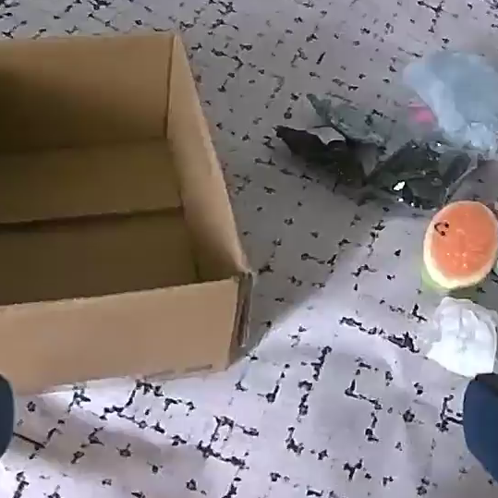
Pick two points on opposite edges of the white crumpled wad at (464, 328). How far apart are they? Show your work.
True span ≈ 4.5 cm
Endpoints: (456, 374), (470, 300)
Apparent span = √((470 - 456)² + (374 - 300)²) = 75 px
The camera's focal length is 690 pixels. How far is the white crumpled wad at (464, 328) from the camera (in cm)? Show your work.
Depth = focal length · true span / apparent span = 690 · 4.5 / 75 = 41.4 cm
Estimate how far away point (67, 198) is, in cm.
44.7
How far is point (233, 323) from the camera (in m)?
0.336
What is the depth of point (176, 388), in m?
0.384
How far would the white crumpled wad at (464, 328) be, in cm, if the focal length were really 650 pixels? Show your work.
Depth = focal length · true span / apparent span = 650 · 4.5 / 75 = 39.0 cm
